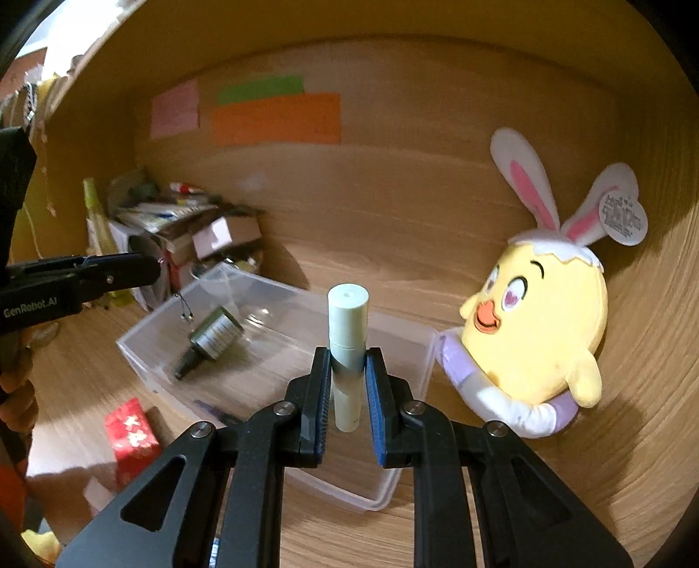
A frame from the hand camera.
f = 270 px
The surface at (x=261, y=360) lies at a distance from the surface at (x=461, y=226) of about 27.2 centimetres.
Relative to the camera, the surface at (x=172, y=285) sits at a depth of 35.6 centimetres.
The depth at the surface at (x=413, y=270) is 33.1 centimetres.
From where the picture was taken, the surface at (x=482, y=283) is about 30.3 centimetres away.
The surface at (x=285, y=337) is at a depth of 31.6 centimetres.
The distance of the surface at (x=517, y=161) from the surface at (x=413, y=270) is about 18.3 centimetres.
Between the surface at (x=261, y=360) and the surface at (x=517, y=161), the one closer to the camera is the surface at (x=517, y=161).
